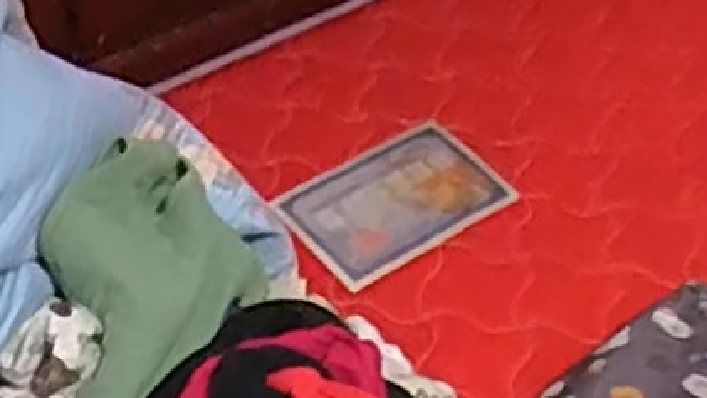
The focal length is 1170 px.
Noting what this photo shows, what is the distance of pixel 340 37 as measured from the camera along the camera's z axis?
1.60m

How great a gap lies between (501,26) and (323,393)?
80.8 centimetres

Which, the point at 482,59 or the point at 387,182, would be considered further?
the point at 482,59

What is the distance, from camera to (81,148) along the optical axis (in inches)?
42.11

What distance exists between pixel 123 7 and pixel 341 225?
37.8cm

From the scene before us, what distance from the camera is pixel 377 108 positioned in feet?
5.09

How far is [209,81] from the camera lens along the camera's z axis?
5.013 ft

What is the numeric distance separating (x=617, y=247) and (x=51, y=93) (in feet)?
2.30

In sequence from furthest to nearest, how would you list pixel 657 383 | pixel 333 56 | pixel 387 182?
pixel 333 56 > pixel 387 182 > pixel 657 383

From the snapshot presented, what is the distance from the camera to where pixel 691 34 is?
1.69 metres

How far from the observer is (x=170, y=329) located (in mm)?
1029

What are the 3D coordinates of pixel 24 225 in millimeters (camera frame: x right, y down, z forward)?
(-283, 24, 1028)

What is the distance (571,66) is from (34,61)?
2.665 feet

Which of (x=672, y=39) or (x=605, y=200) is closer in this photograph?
(x=605, y=200)

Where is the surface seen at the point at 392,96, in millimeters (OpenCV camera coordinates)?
(52, -136, 1566)

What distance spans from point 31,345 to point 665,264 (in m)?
0.76

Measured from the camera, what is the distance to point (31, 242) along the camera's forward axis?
1.04 meters

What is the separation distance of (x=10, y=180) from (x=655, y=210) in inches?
31.90

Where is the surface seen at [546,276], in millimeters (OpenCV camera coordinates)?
(231, 92, 1382)

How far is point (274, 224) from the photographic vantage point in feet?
4.20

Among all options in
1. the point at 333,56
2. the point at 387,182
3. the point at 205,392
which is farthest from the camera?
the point at 333,56

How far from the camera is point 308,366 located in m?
1.01

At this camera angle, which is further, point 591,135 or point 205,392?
point 591,135
